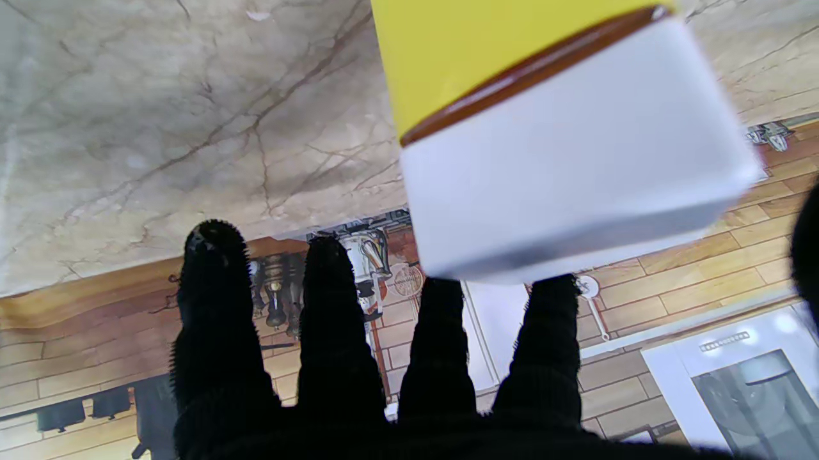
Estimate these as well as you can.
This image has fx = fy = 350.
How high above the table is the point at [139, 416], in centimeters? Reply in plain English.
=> Its height is 13.1cm.
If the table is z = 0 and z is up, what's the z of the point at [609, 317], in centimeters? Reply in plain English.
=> Its height is 17.1cm.
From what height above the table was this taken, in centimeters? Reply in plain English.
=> The camera is at 15.4cm.
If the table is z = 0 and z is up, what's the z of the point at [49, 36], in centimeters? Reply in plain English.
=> Its height is 0.0cm.
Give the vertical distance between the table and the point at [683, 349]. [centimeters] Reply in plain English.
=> It's 23.2cm up.
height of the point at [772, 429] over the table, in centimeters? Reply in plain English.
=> Its height is 33.8cm.
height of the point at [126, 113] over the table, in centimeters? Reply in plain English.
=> Its height is 0.0cm.
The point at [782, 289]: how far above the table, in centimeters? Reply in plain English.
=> Its height is 19.8cm.
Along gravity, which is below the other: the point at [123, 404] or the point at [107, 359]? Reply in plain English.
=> It's the point at [107, 359].
